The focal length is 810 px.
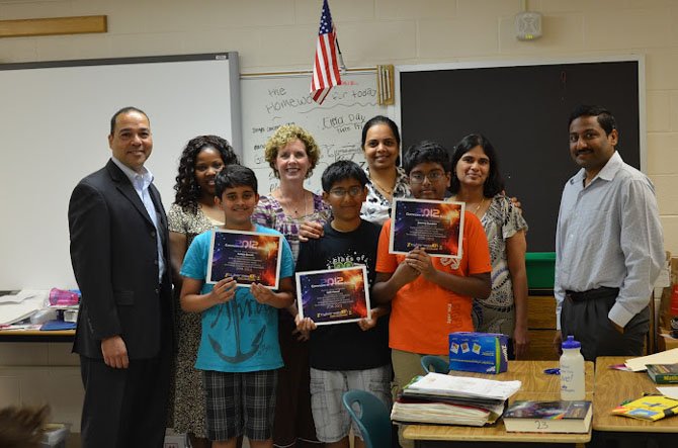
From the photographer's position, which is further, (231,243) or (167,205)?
(167,205)

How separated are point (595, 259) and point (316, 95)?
7.08 ft

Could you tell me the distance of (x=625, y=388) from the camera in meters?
2.72

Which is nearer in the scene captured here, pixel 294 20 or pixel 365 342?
pixel 365 342

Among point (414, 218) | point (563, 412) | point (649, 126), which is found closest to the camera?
point (563, 412)

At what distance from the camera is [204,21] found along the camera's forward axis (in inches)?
210

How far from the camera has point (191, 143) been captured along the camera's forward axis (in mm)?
3830

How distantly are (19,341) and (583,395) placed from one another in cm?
343

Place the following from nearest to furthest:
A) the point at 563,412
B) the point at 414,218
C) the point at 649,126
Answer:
1. the point at 563,412
2. the point at 414,218
3. the point at 649,126

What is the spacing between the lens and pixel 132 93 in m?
5.31

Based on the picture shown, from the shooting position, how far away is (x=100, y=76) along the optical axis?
5.32m

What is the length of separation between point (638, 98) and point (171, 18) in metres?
3.04

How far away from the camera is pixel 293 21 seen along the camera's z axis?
17.3 feet

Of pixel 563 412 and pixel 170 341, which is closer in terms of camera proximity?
pixel 563 412

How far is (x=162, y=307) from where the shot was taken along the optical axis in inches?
143

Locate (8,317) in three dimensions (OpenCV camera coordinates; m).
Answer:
(-2.01, 0.57, 4.91)

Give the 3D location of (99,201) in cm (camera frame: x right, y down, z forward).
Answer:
(-101, -9, 339)

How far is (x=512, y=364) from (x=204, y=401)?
1.37 meters

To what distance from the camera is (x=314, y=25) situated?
527 centimetres

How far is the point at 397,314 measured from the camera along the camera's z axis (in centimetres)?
340

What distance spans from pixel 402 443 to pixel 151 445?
4.49 ft

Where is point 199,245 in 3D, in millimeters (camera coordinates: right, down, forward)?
(-605, 92, 3512)

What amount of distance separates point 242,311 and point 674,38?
327 centimetres
